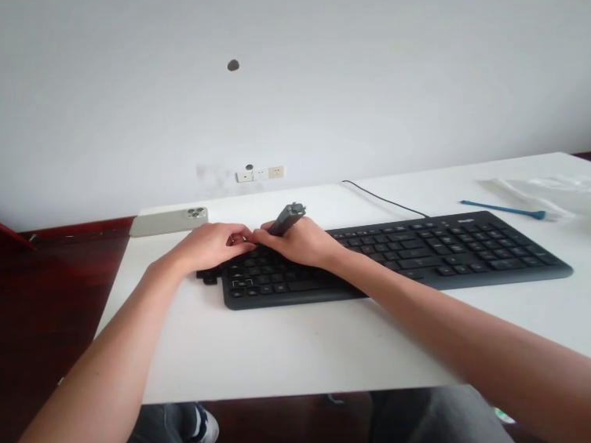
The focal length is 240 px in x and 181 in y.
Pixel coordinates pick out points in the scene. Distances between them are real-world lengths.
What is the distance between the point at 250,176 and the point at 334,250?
1163 millimetres

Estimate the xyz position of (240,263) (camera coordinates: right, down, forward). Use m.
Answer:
(-0.082, 0.086, 0.361)

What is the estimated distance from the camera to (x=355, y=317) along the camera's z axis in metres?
0.316

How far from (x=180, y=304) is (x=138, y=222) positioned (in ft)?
0.876

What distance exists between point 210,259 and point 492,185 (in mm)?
541

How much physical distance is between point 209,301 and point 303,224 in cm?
18.9

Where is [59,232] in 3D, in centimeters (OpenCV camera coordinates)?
(-167.6, 9.1, 136.6)

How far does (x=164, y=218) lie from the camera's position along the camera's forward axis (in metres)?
0.458

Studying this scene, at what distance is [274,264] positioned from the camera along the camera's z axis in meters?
0.358

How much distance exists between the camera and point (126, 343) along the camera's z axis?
199 mm

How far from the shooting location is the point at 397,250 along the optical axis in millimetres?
397

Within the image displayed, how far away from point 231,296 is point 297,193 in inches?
12.91

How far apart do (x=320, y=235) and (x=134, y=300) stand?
9.86 inches

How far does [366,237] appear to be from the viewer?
0.416m

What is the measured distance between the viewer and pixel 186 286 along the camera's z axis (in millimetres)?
328

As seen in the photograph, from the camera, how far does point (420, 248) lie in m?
0.404

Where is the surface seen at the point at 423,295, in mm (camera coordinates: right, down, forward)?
(125, 100, 288)

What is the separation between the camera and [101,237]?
1.552 meters
